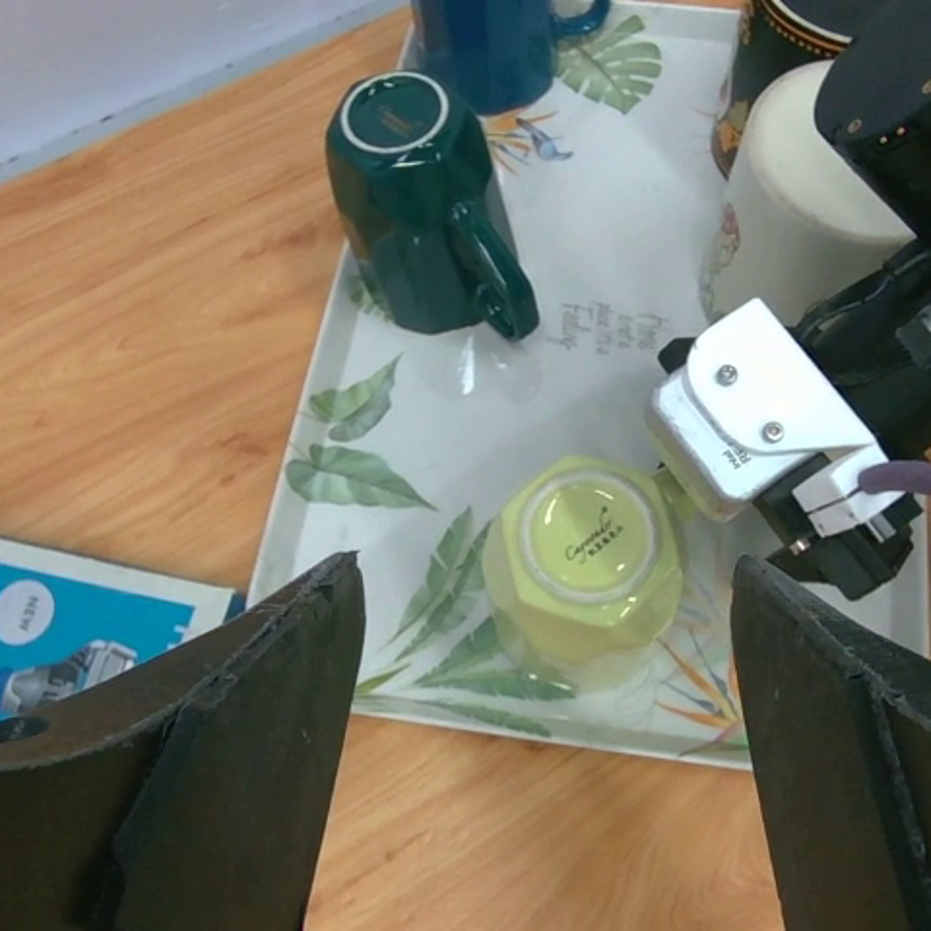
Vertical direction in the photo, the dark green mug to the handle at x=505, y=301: down.
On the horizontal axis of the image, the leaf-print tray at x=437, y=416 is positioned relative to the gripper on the left.
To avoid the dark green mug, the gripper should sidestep right.
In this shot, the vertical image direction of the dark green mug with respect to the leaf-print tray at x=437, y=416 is up.
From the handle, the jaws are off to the right as seen in the photo.
